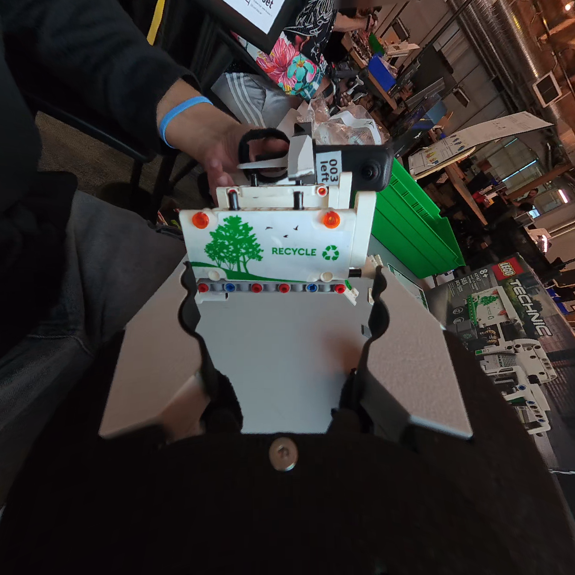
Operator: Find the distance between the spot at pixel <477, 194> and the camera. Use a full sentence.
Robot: The distance from the camera to the spot at pixel <477, 194> is 195 in.
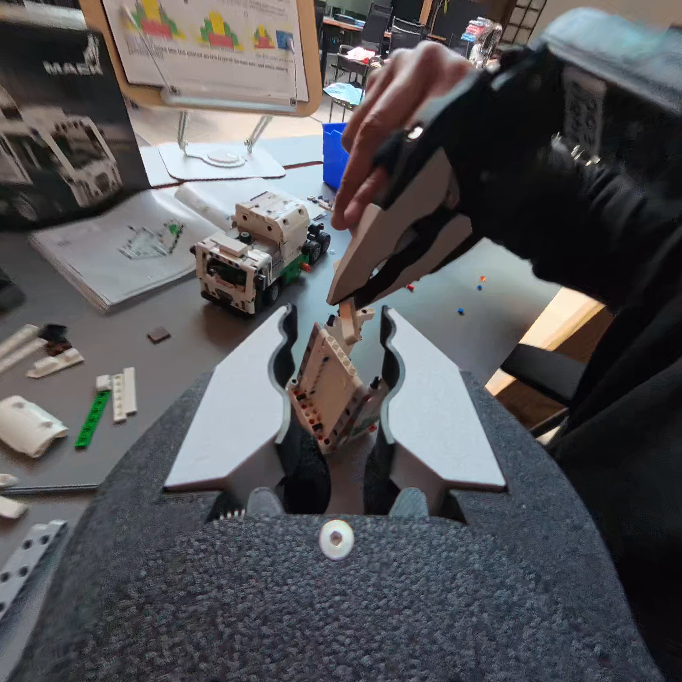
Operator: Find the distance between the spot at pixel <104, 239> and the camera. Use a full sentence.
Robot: The distance from the camera to the spot at pixel <104, 239> is 15 in.
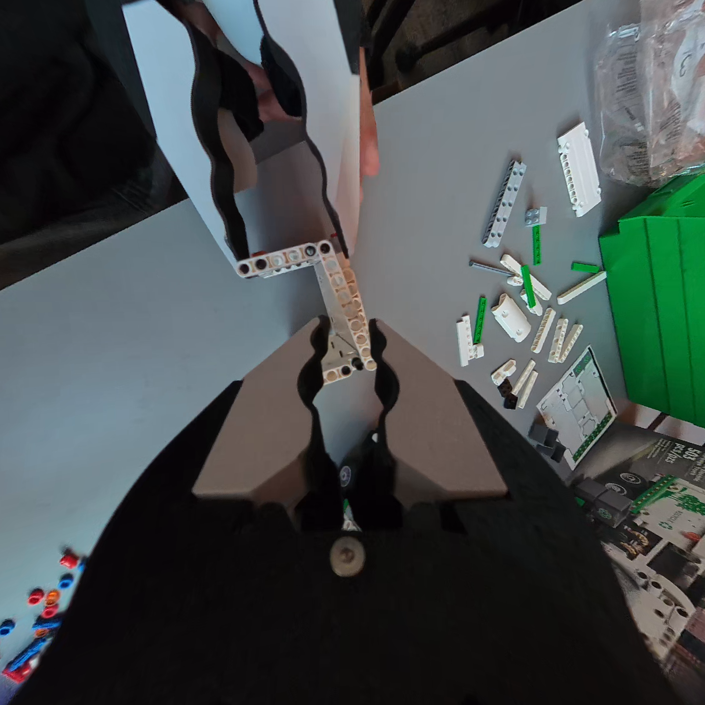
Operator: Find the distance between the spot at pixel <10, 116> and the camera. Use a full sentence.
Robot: The distance from the camera to the spot at pixel <10, 116> is 8 in.
